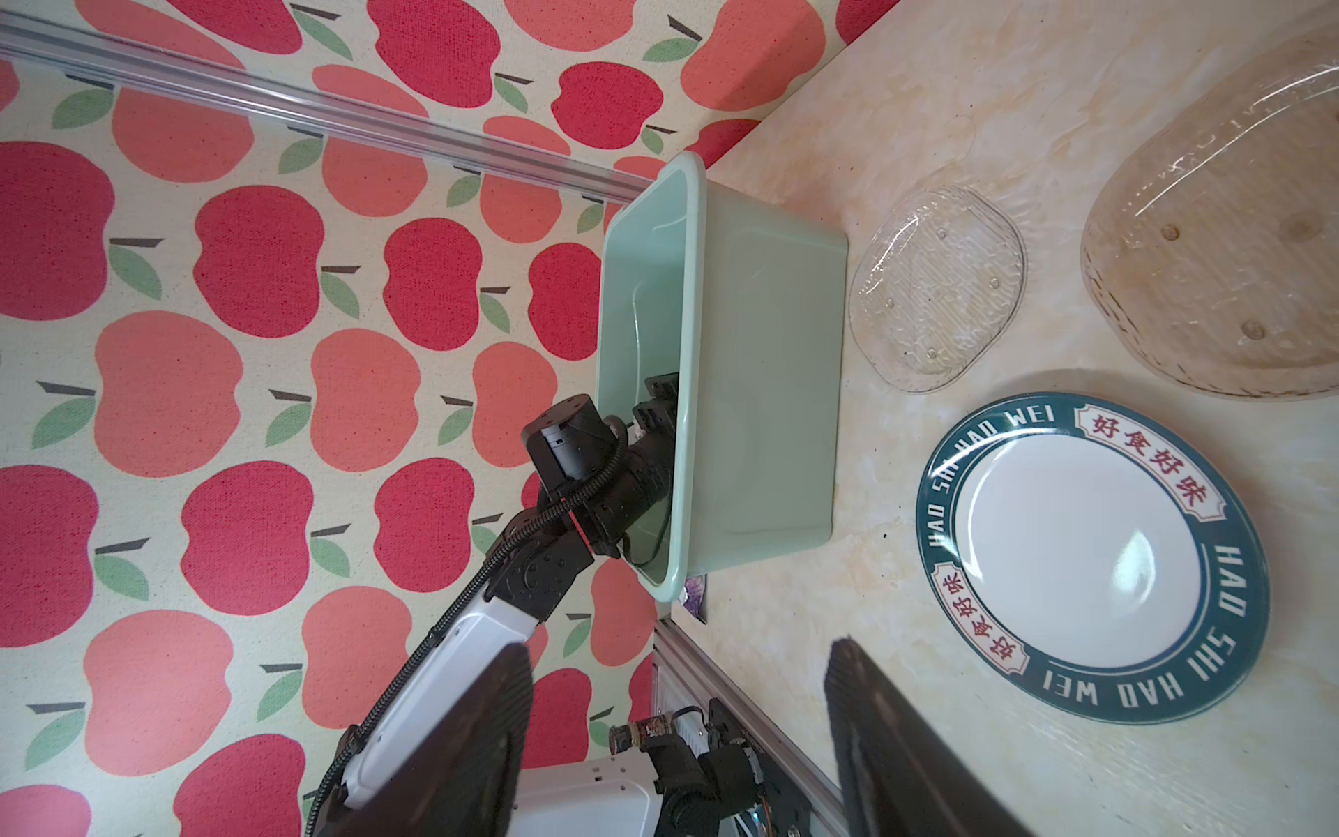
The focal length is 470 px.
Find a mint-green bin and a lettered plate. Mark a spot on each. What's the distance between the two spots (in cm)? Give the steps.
Mint-green bin: at (722, 298), depth ≈ 39.0 cm
Lettered plate: at (1095, 559), depth ≈ 28.4 cm
Gap across the image ≈ 27.5 cm
Depth gap = 39.0 - 28.4 = 10.6 cm
Straight-line distance = √(gap across the image² + depth gap²) = √(27.5² + 10.6²) = 29.5 cm
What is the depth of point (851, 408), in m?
0.464
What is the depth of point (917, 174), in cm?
40.7
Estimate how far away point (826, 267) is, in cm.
45.8
